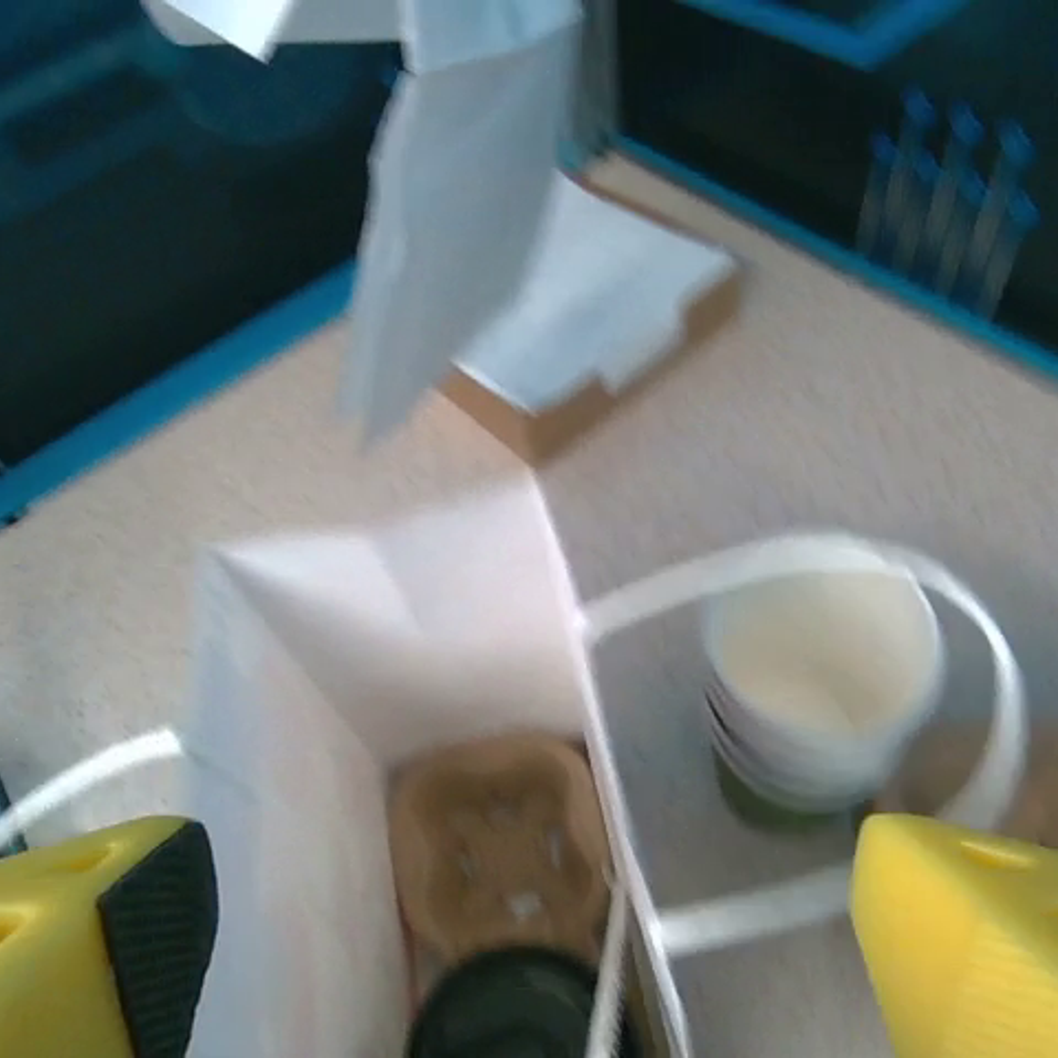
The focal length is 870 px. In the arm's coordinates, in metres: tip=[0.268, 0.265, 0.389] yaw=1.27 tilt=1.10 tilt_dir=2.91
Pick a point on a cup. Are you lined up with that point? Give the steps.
Cup: pixel (823, 664)
Where the gripper would land if lowered vertically: below the image
Offset right in the image ≈ 0.088 m
Offset up in the image ≈ 0.136 m
Image right, in the arm's axes = (cos(yaw), sin(yaw)) = (cos(1.27), sin(1.27)) = (0.296, 0.955)
Image up, in the arm's axes = (-sin(yaw), cos(yaw)) = (-0.955, 0.296)
Move = offset right · image right + offset up · image up = 0.088 · (0.296, 0.955) + 0.136 · (-0.955, 0.296) = (-0.104, 0.124) m
Goal = tip + move = (0.268, 0.265) + (-0.104, 0.124) = (0.164, 0.389) m
Distance to move = √((-0.104)² + 0.124²) = 0.162 m
Lined up (within 0.02 m)? 0.162 ≥ 0.02, so no
